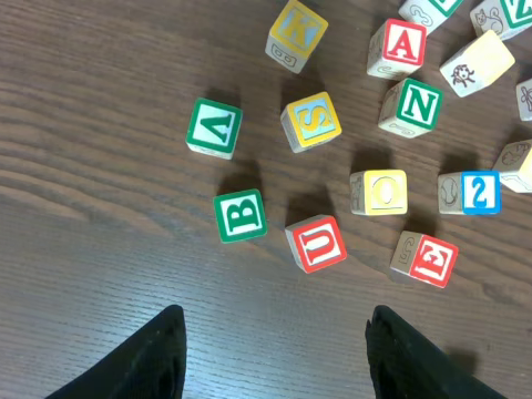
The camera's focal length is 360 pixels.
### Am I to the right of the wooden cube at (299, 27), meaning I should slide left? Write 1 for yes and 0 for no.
0

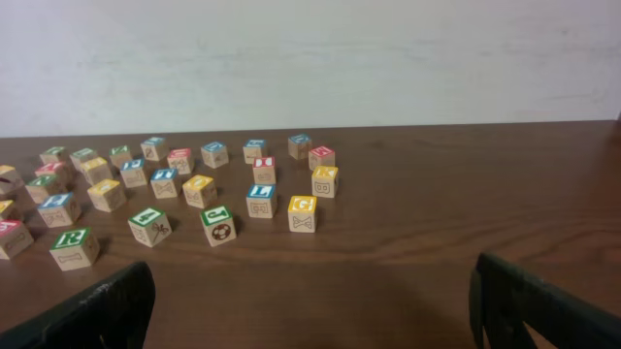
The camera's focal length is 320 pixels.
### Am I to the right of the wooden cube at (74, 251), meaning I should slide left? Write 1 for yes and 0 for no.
1

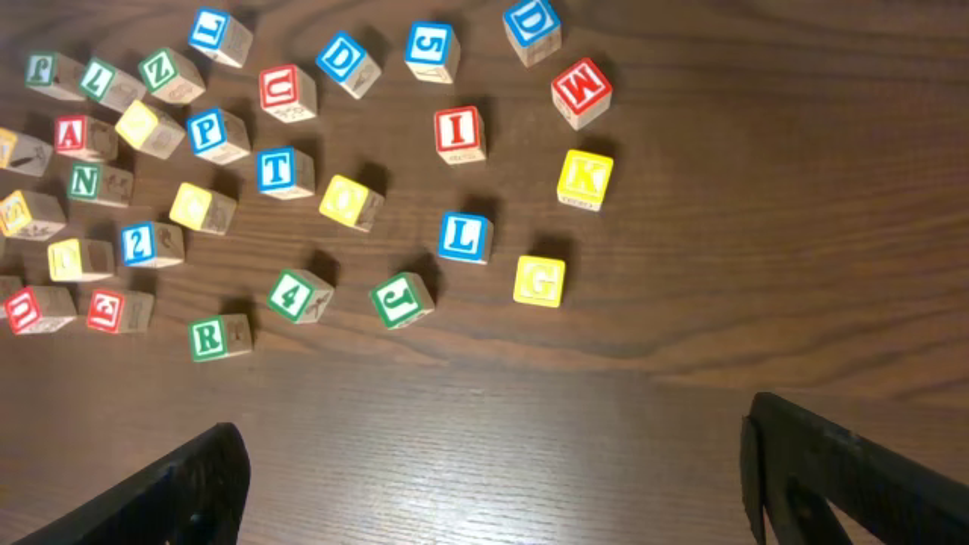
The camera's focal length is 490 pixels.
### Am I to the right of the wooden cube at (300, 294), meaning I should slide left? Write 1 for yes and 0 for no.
1

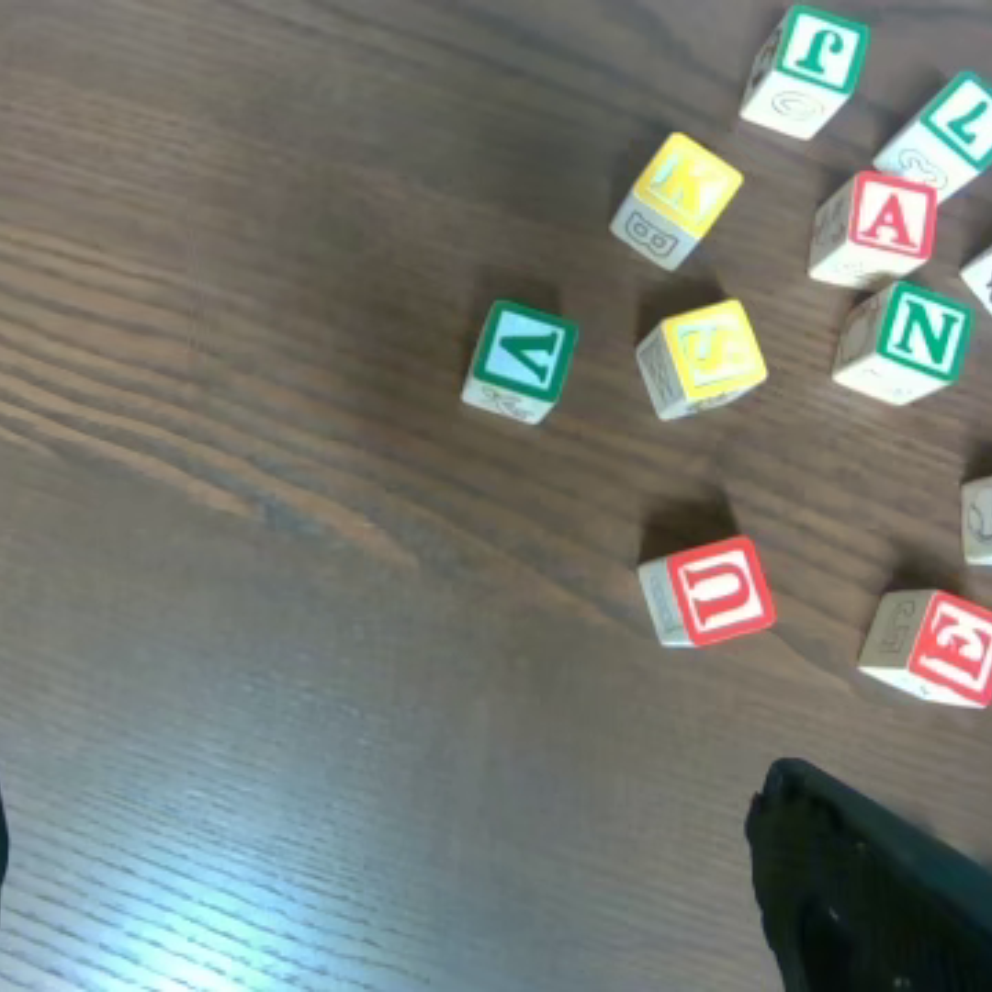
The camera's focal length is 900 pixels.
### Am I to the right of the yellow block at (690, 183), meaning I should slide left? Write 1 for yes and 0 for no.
0

